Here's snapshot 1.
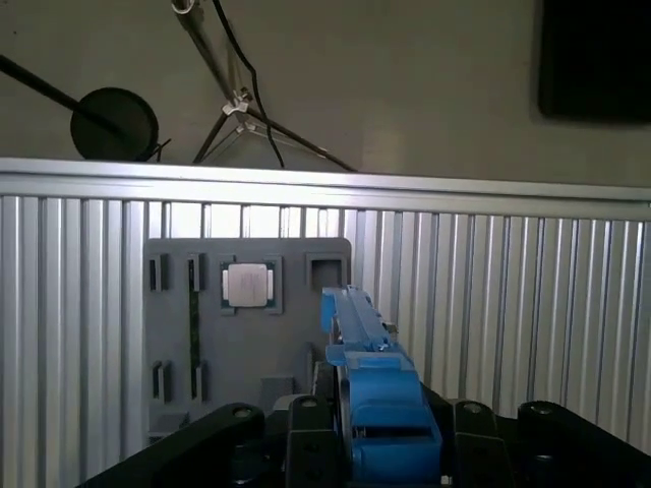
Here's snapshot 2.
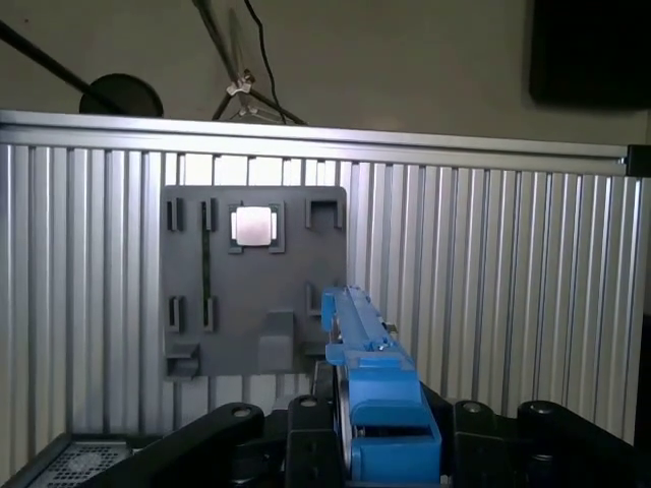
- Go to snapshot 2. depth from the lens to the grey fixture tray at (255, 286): 45.4 cm.
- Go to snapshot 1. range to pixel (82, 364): 39.5 cm.
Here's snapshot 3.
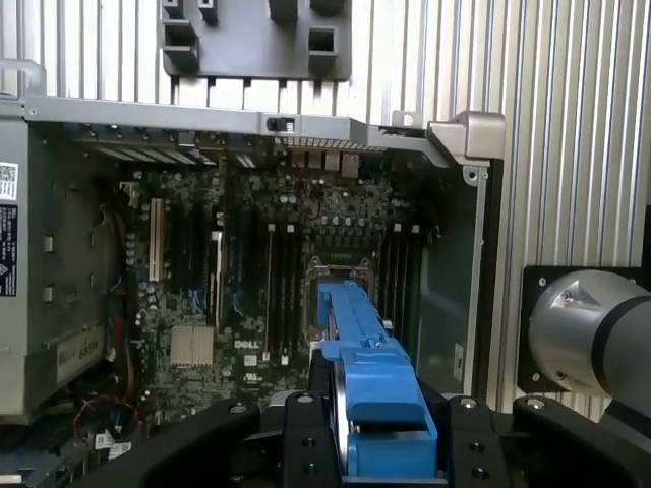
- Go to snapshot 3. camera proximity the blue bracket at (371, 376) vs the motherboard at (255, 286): The blue bracket.
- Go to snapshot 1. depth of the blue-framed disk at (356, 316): 17.4 cm.
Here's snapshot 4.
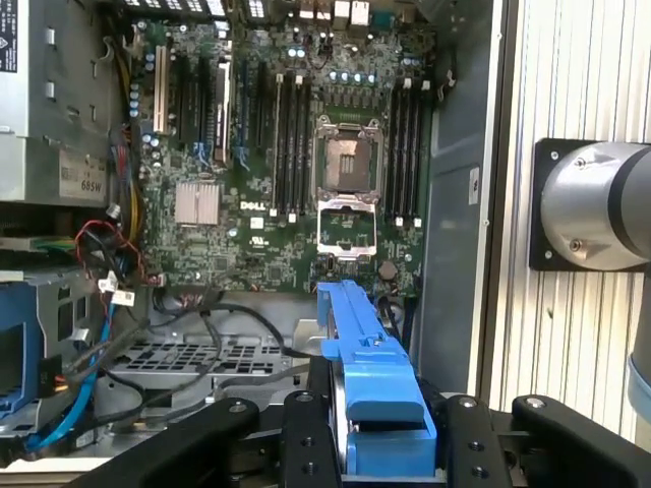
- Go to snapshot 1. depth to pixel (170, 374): 39.4 cm.
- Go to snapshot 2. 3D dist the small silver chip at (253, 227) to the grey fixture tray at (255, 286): 6.7 cm.
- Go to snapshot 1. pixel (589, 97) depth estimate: 129.9 cm.
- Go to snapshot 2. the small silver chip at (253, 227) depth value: 44.3 cm.
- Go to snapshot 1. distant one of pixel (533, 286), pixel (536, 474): Pixel (533, 286).
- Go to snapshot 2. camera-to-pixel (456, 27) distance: 137.3 cm.
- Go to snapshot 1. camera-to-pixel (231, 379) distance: 40.3 cm.
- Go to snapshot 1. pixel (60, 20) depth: 118.2 cm.
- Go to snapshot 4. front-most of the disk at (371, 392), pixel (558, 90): The disk at (371, 392).
